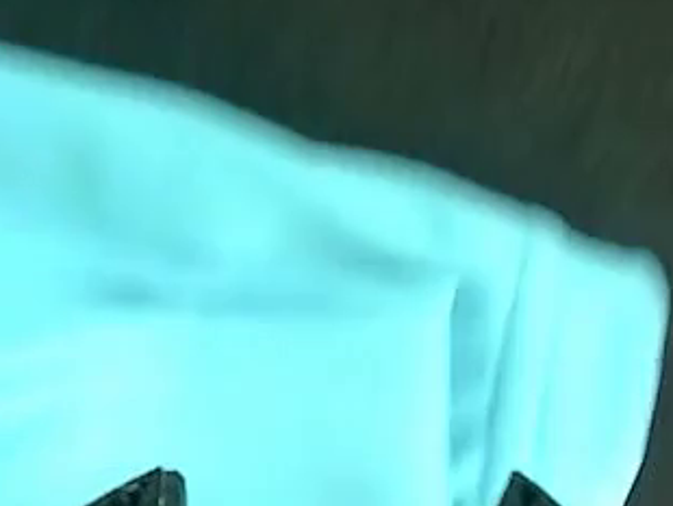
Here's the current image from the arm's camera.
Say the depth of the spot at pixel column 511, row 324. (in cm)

18.5 centimeters

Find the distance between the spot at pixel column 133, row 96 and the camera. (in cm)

17.4 centimeters

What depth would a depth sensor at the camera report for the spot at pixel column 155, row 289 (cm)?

16.8 centimeters

